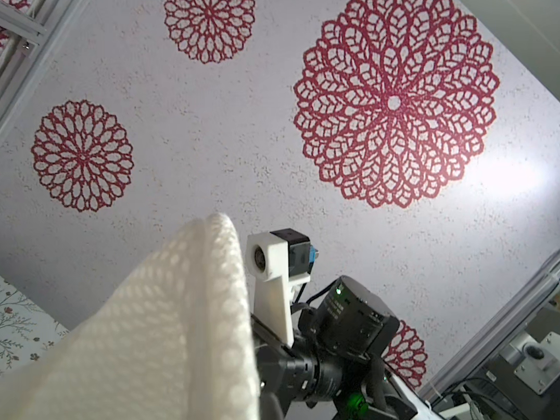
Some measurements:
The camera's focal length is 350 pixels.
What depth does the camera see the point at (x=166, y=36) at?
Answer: 64.7 cm
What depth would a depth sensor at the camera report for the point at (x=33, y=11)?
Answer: 59.7 cm
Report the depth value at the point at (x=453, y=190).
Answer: 71.5 cm
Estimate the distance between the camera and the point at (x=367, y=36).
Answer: 66.1 cm
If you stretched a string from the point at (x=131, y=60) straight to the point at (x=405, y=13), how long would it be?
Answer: 51.1 cm
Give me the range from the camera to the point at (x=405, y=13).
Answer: 65.7 cm
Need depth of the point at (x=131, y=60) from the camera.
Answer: 65.0 cm
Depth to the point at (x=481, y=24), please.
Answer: 66.9 cm
